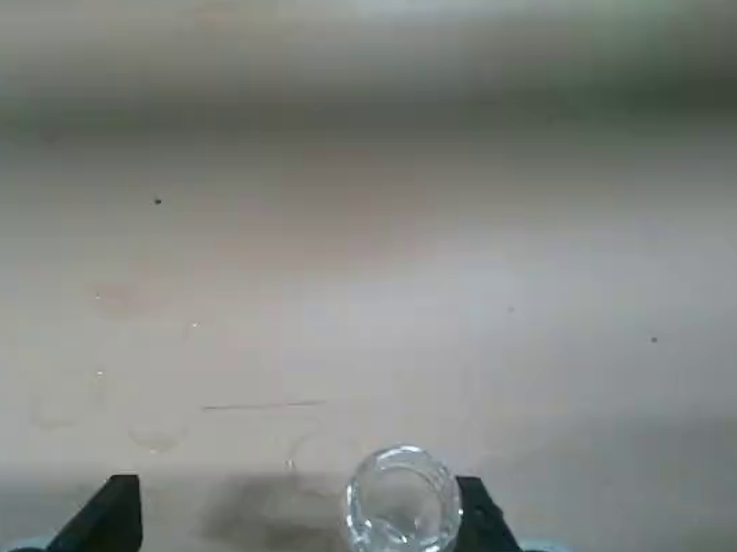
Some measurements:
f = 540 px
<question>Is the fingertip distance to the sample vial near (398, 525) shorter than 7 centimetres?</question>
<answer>Yep</answer>
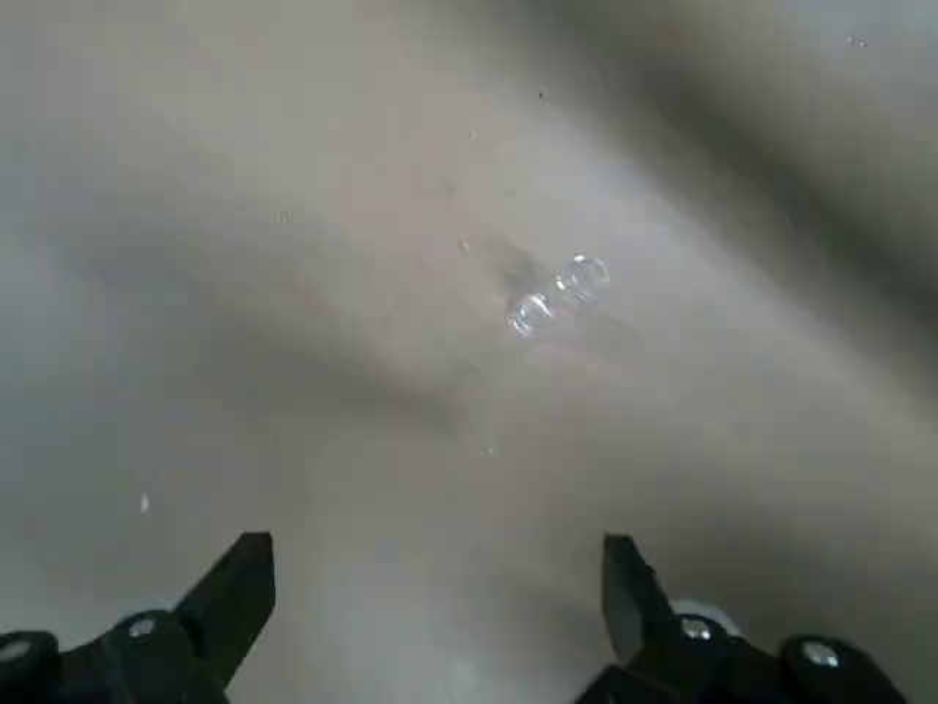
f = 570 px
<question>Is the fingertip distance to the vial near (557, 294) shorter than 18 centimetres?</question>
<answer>Nope</answer>
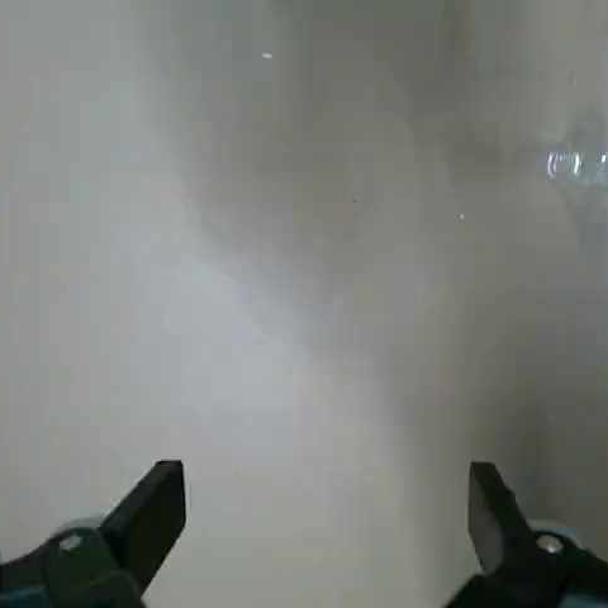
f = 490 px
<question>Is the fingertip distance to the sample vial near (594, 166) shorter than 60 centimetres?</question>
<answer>Yep</answer>
